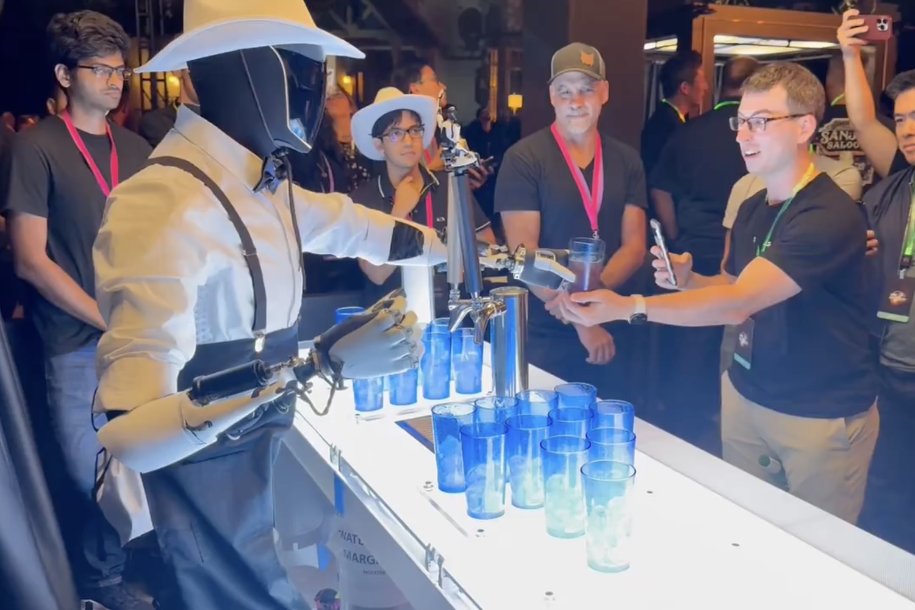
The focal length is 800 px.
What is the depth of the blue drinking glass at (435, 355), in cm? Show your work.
Opposite edges: (436, 320), (435, 399)
True size: about 14.7 cm
Size in the image = sqrt((436 - 435)^2 + (399 - 320)^2) = 79 px
Depth = focal length * true size / size in the image = 800 * 14.7 / 79 = 148.9 cm
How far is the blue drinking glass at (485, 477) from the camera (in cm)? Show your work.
Opposite edges: (482, 422), (483, 519)
True size: about 12.5 cm
Size in the image = sqrt((483 - 482)^2 + (519 - 422)^2) = 97 px
Depth = focal length * true size / size in the image = 800 * 12.5 / 97 = 103.1 cm
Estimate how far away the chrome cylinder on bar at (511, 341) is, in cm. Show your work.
Opposite edges: (509, 285), (509, 396)
True size: about 17.7 cm
Size in the image = 396 - 285 = 111 px
Depth = focal length * true size / size in the image = 800 * 17.7 / 111 = 127.6 cm
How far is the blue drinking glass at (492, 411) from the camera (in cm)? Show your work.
Opposite edges: (473, 405), (516, 409)
True size: about 6.1 cm
Size in the image = sqrt((516 - 473)^2 + (409 - 405)^2) = 43 px
Depth = focal length * true size / size in the image = 800 * 6.1 / 43 = 113.5 cm
